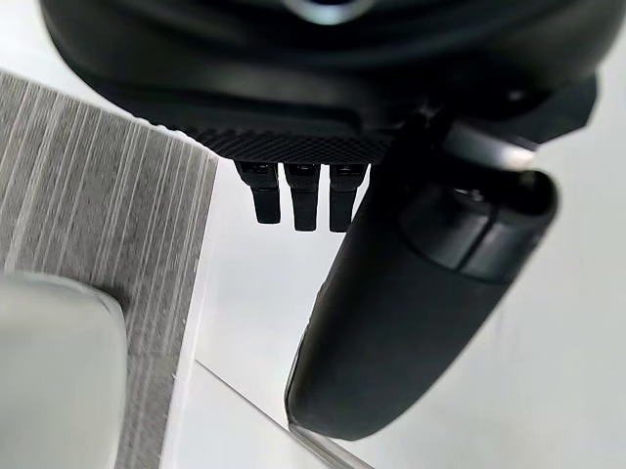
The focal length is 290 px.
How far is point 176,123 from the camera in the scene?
0.198ft

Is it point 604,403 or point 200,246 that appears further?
point 200,246

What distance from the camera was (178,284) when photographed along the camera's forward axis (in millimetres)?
595

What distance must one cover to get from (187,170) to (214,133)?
62.8cm

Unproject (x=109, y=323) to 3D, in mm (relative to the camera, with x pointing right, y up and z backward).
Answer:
(-386, -135, -516)

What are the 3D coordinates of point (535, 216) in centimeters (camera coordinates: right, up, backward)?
(3.1, 0.5, -4.4)

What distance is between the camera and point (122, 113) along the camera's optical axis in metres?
0.559

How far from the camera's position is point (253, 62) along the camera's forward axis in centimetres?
4.4

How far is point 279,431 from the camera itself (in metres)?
0.251

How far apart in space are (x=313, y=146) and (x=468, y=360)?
0.140 metres

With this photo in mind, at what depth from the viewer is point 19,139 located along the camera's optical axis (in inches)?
18.53

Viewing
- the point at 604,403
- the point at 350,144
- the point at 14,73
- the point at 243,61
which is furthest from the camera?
the point at 14,73

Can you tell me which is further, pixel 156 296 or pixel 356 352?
pixel 156 296

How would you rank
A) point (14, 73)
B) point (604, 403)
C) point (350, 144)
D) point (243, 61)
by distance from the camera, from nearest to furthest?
point (243, 61)
point (350, 144)
point (604, 403)
point (14, 73)

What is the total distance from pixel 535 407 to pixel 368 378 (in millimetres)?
117

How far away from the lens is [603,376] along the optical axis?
0.380 ft

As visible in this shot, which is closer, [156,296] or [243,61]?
[243,61]

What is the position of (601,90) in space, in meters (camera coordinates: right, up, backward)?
(0.128, 0.073, -0.137)

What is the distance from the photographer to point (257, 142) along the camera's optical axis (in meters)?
0.078

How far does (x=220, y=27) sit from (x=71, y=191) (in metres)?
0.639

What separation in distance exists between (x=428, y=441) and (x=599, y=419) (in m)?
0.081

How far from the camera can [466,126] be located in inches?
1.87

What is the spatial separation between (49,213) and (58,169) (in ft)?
0.255
